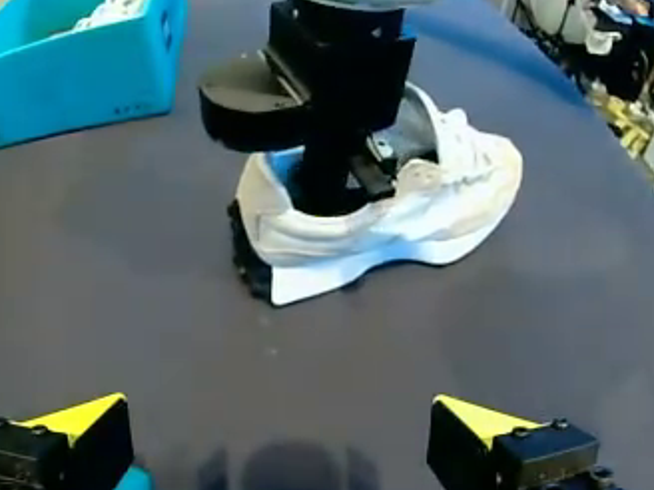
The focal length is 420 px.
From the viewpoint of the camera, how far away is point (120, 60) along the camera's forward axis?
1.326 feet

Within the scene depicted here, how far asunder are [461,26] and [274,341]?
0.66 meters

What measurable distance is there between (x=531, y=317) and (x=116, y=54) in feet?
1.66

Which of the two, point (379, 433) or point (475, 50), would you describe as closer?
point (379, 433)

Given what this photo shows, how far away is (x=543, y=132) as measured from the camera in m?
0.51

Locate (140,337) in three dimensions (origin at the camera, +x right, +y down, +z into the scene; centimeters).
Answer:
(-15.1, 7.7, 31.6)

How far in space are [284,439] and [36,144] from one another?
477 mm

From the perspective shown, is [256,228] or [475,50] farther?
[475,50]

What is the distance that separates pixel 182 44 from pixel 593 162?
0.63m

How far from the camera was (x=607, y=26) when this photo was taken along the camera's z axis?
5.305ft

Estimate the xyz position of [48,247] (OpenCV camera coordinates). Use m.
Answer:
(-0.279, 0.003, 0.360)

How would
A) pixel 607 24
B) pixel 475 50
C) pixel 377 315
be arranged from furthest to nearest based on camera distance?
pixel 607 24
pixel 475 50
pixel 377 315

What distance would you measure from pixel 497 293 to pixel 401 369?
0.12 m

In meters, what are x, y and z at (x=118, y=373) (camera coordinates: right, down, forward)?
(-0.164, 0.104, 0.296)

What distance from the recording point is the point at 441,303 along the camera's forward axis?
35.2cm

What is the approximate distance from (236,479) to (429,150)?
28.6 cm

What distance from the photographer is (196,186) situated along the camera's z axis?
16.31 inches

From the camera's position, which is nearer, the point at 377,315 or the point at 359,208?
the point at 359,208

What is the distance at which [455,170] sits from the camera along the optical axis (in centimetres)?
30.7

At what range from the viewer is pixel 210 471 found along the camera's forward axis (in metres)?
0.26

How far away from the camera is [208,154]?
442mm

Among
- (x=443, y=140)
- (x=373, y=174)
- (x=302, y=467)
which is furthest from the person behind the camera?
(x=443, y=140)

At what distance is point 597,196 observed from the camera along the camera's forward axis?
0.45 meters
